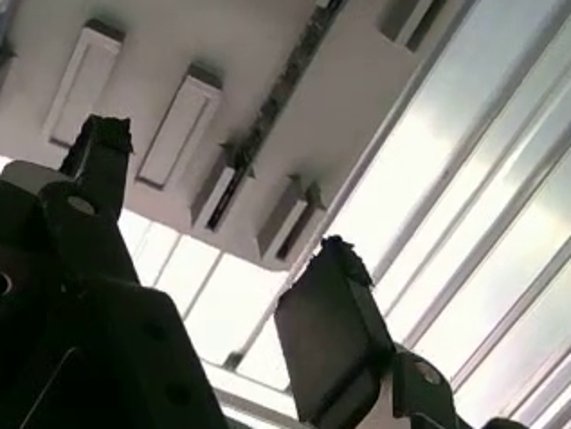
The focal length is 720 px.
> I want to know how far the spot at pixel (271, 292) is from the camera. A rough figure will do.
About 38 centimeters
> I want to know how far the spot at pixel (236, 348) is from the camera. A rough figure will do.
About 39 centimeters
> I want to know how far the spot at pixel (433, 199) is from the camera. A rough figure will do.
About 36 centimeters
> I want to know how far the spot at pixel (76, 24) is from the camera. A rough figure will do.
About 30 centimeters
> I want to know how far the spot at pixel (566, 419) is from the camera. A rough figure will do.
About 43 centimeters
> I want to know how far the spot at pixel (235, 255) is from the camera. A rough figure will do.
About 36 centimeters
